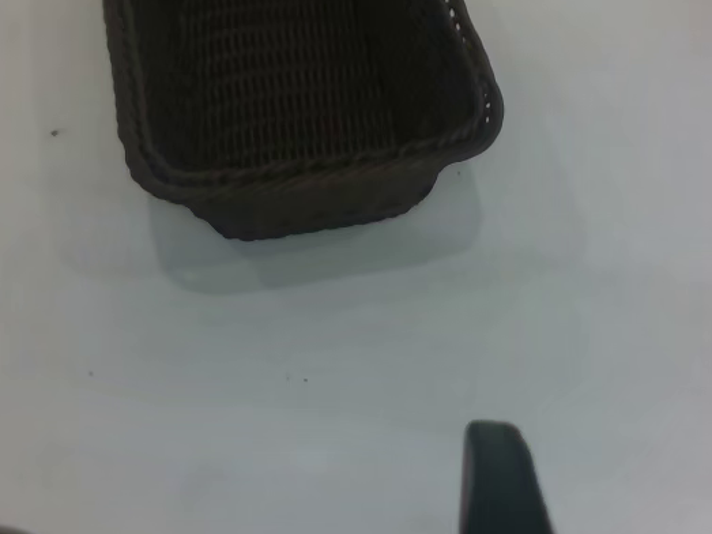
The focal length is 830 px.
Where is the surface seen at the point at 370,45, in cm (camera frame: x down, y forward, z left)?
(-15.1, 56.9, -1.0)

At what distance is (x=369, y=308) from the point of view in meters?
0.48

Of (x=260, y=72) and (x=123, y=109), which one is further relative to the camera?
(x=260, y=72)

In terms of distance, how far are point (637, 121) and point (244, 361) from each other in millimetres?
316

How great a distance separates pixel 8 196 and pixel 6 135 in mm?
49

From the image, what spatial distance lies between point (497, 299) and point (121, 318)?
0.716 feet

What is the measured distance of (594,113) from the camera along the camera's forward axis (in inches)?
22.60

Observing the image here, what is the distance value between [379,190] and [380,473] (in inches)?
5.88

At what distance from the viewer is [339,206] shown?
1.498 feet

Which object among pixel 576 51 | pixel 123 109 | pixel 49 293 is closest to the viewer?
pixel 123 109

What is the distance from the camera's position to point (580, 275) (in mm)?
505

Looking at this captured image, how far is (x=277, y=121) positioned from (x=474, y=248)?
5.91 inches

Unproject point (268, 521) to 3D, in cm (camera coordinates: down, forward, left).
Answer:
(12.8, 41.5, 4.4)

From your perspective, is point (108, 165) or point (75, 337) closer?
point (75, 337)

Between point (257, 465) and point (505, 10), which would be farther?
point (505, 10)

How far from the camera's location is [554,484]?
43.7 cm

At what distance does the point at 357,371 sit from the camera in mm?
461

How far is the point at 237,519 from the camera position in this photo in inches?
16.32

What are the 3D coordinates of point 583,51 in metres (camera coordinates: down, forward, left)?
(-0.155, 0.605, -0.163)

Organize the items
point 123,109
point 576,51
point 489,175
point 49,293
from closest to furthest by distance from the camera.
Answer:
point 123,109
point 49,293
point 489,175
point 576,51

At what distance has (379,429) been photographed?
0.45m

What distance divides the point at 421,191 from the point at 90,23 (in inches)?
10.93

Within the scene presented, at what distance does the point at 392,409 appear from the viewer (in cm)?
45.1
